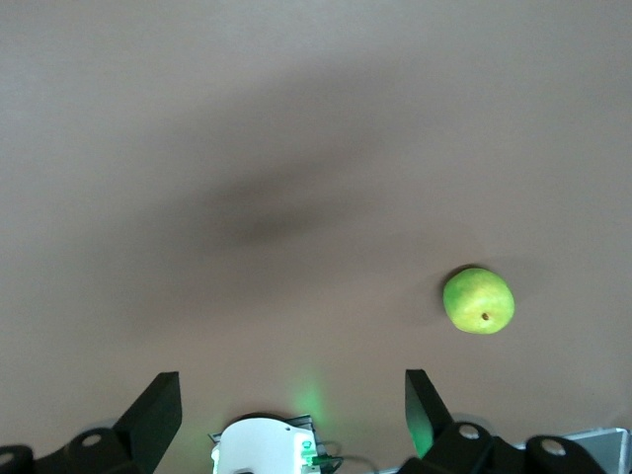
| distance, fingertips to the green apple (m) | 0.351 |
